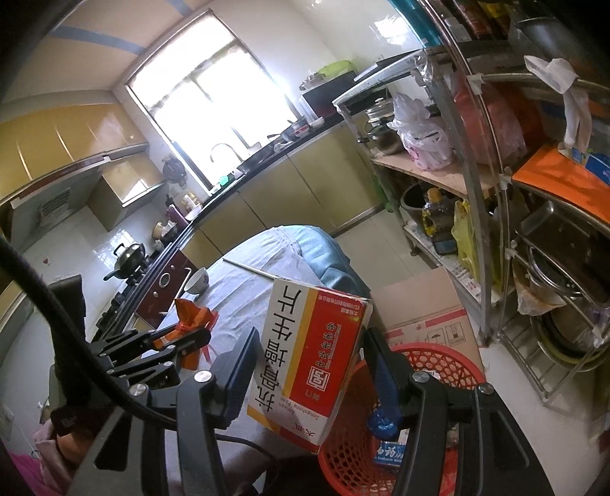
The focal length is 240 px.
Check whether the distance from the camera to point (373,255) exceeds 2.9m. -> No.
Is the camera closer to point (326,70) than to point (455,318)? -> No.
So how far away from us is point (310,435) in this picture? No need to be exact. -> 0.10m.
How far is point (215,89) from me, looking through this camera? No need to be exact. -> 1.54m.
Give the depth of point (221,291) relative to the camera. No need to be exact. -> 0.70m.
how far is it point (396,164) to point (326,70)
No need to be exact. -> 1.21m.
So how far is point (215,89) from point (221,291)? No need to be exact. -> 1.99m.
